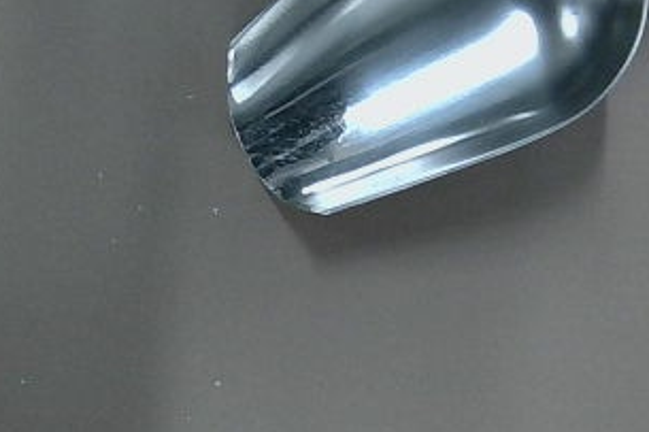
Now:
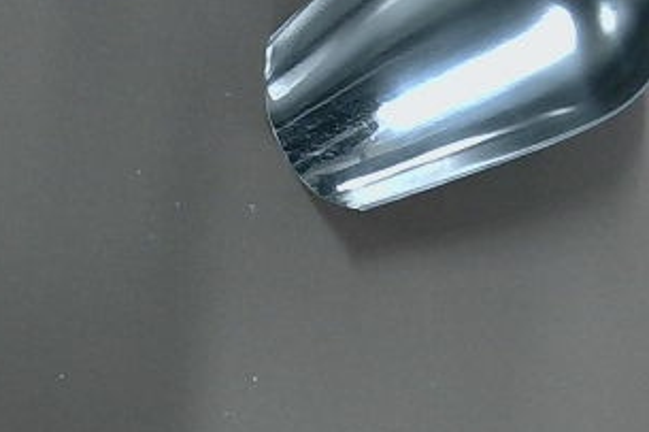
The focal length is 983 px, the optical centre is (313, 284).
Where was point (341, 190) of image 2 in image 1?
[306, 193]
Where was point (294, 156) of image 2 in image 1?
[258, 159]
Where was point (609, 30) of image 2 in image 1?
[571, 35]
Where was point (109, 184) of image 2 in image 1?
[71, 187]
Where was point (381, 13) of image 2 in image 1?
[346, 15]
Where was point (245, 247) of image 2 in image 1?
[209, 251]
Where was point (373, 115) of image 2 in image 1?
[337, 119]
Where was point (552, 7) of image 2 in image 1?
[514, 11]
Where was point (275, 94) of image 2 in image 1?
[239, 97]
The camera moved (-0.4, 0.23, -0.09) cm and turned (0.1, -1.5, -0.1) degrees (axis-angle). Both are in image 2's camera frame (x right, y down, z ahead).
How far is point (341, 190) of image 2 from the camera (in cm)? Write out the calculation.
In image 1: (306, 193)
Lens distortion: small
With the camera's turn undone = (306, 193) rotated by (-0.1, 1.5, 0.1) degrees = (332, 195)
Parallax in x = 332 - 341 = -9 px, too small to triangulate
Depth: about 34.7 cm
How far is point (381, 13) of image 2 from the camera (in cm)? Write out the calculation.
In image 1: (346, 15)
Lens distortion: small
With the camera's turn undone = (346, 15) rotated by (-0.1, 1.5, 0.1) degrees = (372, 17)
Parallax in x = 372 - 381 = -9 px, too small to triangulate
Depth: about 33.7 cm
